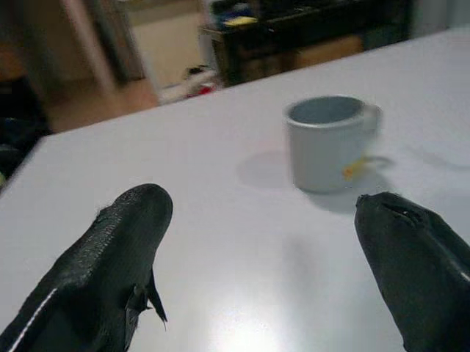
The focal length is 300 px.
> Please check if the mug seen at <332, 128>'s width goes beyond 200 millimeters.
Nope.
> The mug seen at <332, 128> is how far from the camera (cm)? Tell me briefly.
The mug seen at <332, 128> has a depth from the camera of 25.2 centimeters.
